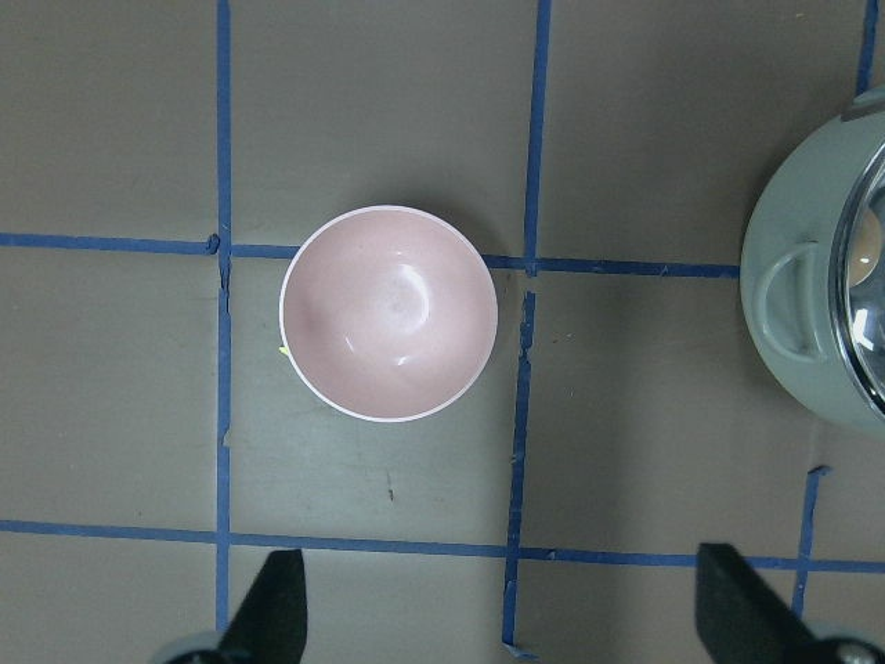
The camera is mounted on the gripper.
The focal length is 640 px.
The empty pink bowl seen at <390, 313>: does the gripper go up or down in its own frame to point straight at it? Up.
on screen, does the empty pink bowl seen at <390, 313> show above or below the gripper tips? Above.
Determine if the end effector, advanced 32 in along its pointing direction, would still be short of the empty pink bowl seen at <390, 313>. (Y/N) N.
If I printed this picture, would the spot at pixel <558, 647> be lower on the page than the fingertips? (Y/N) Y.
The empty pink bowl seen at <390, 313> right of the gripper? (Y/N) N.
